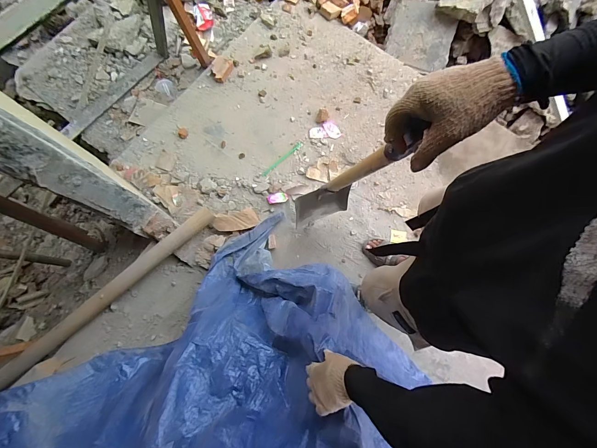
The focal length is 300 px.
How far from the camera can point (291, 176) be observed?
1.50 meters

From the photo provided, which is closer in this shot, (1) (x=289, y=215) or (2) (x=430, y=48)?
(1) (x=289, y=215)

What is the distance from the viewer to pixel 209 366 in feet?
2.94

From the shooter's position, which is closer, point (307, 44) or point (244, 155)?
point (244, 155)

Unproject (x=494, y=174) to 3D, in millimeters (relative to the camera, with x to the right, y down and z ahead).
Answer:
(234, -59, 363)

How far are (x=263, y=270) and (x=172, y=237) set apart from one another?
0.46 metres

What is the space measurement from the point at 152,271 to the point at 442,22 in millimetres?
1956

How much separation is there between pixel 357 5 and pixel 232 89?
35.49 inches

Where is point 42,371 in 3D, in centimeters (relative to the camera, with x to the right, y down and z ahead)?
(-98.4, 56.6, 116.6)

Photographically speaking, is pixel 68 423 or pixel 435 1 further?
pixel 435 1

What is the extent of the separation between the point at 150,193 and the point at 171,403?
3.153 ft

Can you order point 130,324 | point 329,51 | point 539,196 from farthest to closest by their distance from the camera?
point 329,51 > point 130,324 > point 539,196

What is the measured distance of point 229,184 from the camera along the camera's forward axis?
147.7cm

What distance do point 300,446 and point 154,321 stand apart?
35.47 inches

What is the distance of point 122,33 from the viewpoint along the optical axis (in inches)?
67.23

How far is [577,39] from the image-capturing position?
0.983 feet

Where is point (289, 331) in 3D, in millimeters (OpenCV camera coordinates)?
(-26, 312, 882)

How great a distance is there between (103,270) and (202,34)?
140.6 centimetres

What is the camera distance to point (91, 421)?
0.88 meters

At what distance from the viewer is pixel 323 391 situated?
62.4 cm

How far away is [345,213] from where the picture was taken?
145.5 centimetres

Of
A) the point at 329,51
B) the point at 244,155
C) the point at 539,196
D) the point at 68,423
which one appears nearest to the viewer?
the point at 539,196

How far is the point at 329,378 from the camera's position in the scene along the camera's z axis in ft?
2.08
